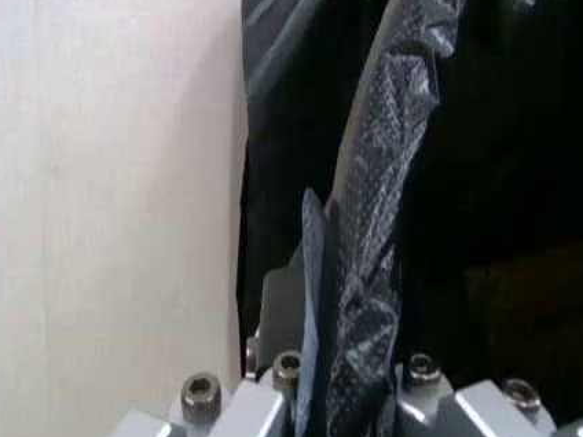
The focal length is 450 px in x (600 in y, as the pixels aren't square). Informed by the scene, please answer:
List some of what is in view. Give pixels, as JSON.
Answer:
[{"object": "garbage bag", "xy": [382, 243]}]

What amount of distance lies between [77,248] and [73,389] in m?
0.111

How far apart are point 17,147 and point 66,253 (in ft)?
0.243

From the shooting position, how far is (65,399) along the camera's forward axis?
1.371 ft

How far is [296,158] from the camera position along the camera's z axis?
0.318 meters

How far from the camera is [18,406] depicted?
410 mm

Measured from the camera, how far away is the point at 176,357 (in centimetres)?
43.1

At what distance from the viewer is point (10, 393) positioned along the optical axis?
40.5 centimetres

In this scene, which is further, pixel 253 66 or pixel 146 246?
pixel 146 246

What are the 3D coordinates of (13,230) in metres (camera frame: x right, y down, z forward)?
(-0.230, 0.008, 0.368)

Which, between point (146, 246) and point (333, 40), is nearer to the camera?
point (333, 40)

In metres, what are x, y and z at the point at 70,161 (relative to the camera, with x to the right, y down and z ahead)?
(-0.178, -0.034, 0.364)

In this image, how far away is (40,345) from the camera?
0.399 metres

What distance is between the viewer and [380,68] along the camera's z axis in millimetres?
105

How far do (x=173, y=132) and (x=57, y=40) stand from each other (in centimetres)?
9.7

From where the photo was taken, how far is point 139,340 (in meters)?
0.418

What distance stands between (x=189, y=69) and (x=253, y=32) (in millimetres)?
71

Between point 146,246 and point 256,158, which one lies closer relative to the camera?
point 256,158
